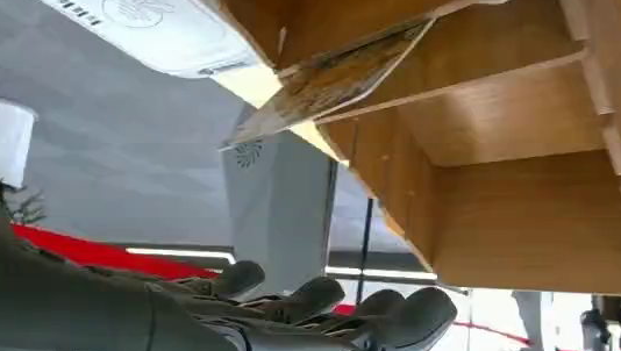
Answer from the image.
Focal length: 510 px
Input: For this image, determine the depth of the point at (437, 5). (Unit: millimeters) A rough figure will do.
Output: 139 millimetres
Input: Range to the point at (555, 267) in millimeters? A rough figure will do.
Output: 225 millimetres
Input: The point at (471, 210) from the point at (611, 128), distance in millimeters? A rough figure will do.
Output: 116 millimetres
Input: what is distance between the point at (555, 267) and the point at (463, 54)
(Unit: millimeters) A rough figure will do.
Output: 120 millimetres
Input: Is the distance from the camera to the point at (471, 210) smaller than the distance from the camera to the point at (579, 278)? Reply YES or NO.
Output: NO
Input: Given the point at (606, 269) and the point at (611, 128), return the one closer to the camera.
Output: the point at (611, 128)
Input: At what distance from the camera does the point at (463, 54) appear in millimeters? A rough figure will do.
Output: 158 millimetres
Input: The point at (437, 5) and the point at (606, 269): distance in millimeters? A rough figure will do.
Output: 144 millimetres
